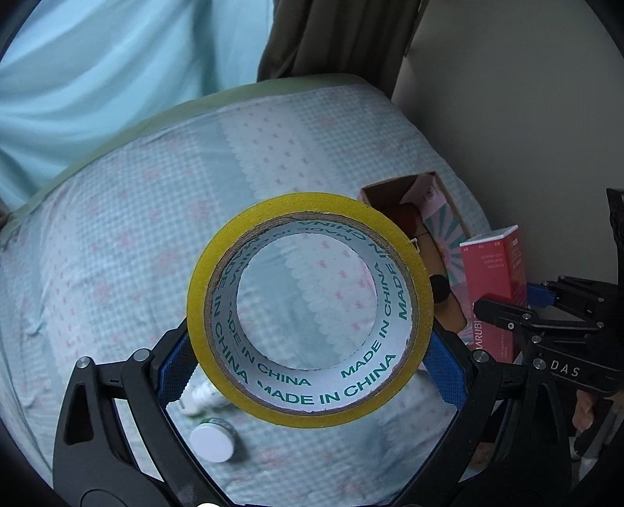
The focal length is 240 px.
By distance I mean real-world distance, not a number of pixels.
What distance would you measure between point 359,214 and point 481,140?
75.1cm

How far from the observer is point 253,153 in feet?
1.56

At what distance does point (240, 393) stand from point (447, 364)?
0.08m

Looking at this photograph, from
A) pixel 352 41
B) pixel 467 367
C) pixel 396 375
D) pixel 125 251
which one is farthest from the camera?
pixel 352 41

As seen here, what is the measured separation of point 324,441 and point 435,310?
313mm

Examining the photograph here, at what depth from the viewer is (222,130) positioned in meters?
0.49

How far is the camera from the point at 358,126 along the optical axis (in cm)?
55.0

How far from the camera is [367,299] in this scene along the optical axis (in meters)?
0.40

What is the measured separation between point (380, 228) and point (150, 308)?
0.41m

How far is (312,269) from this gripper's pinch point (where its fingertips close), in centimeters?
28.0

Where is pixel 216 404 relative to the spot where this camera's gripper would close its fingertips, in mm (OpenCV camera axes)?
(-143, 212, 146)

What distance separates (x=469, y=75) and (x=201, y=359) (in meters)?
0.84

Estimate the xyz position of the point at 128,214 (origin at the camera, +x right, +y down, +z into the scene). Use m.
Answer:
(-0.376, -0.052, 0.386)

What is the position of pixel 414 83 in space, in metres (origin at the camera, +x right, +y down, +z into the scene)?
(0.366, -0.561, 0.673)

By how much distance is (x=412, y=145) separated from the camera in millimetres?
563

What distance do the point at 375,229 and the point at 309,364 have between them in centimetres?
33.9

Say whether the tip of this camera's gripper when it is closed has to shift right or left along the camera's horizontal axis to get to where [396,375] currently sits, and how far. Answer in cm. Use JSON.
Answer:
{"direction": "right", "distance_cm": 3.4}

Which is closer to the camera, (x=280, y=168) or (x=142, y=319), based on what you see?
(x=142, y=319)

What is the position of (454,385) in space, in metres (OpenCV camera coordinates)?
(0.051, 0.052, 0.063)

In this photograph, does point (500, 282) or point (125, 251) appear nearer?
point (500, 282)

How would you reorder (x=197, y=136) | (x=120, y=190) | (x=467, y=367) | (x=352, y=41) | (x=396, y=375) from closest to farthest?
1. (x=467, y=367)
2. (x=396, y=375)
3. (x=120, y=190)
4. (x=197, y=136)
5. (x=352, y=41)

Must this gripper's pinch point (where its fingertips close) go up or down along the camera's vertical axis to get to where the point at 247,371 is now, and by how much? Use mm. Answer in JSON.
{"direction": "down", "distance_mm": 21}

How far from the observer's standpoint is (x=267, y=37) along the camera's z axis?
0.61 m

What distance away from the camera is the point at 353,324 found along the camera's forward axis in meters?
0.39

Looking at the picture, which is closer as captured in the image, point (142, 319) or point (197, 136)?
point (142, 319)

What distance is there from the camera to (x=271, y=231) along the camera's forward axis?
86 millimetres

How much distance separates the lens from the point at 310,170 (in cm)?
48.0
